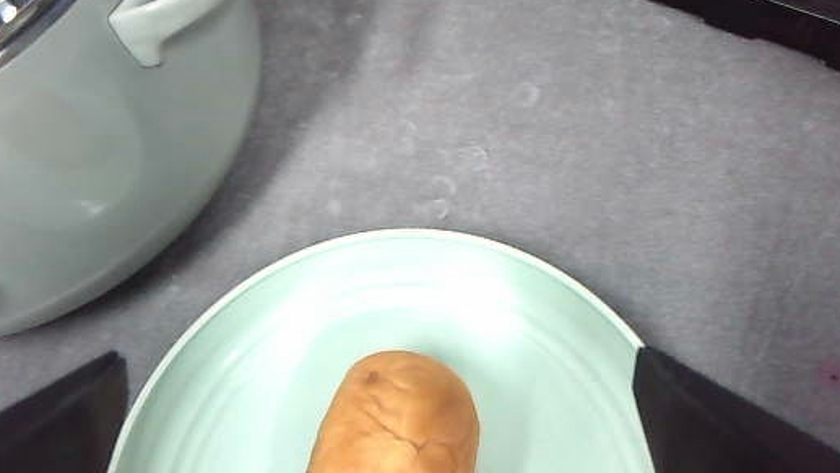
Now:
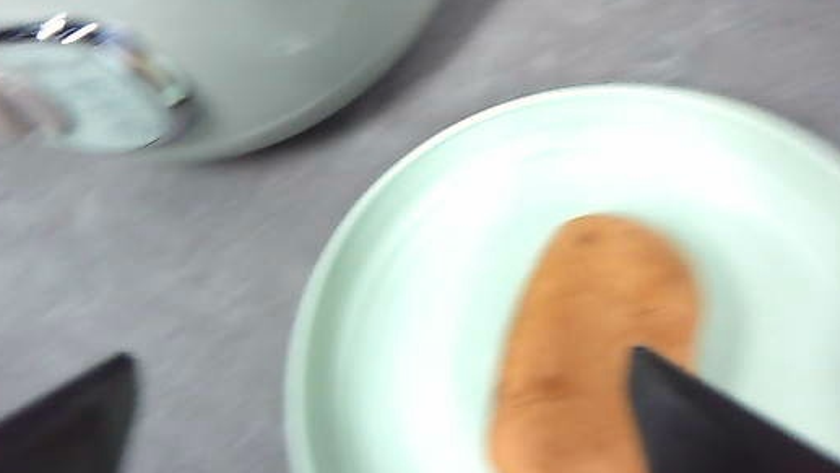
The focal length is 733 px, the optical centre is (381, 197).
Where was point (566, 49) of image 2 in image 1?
[354, 194]
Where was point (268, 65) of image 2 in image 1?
[56, 237]
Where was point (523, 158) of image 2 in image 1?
[321, 301]
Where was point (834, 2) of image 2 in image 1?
[568, 142]
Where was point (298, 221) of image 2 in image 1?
hidden
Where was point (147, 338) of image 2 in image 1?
out of view
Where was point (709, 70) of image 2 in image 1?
[476, 206]
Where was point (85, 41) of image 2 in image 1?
out of view
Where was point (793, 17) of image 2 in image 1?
[538, 156]
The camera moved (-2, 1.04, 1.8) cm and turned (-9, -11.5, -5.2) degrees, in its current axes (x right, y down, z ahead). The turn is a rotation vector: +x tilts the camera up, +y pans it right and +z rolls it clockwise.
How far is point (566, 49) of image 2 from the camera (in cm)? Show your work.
Match in image 1: (354, 194)
Lens distortion: small
Without the rotation = (354, 194) rotated by (9, 11.5, 5.2) degrees = (509, 81)
Disparity in x = 509 - 566 = -57 px
Pixels from centre = 509 - 381 = 128 px
Depth = (focal length × move right - pixels from centre × move ahead) / disparity = (733 × (-2) - 128 × 1.8) / (-57) = (-1466 - 230.4) / (-57) = -1696.4 / (-57) = 29.8 cm
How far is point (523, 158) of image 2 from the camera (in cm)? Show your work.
Match in image 1: (321, 301)
Lens distortion: small
Without the rotation = (321, 301) rotated by (9, 11.5, 5.2) degrees = (465, 186)
Disparity in x = 465 - 523 = -58 px
Pixels from centre = 465 - 381 = 84 px
Depth = (focal length × move right - pixels from centre × move ahead) / disparity = (733 × (-2) - 84 × 1.8) / (-58) = (-1466 - 151.2) / (-58) = -1617.2 / (-58) = 27.9 cm
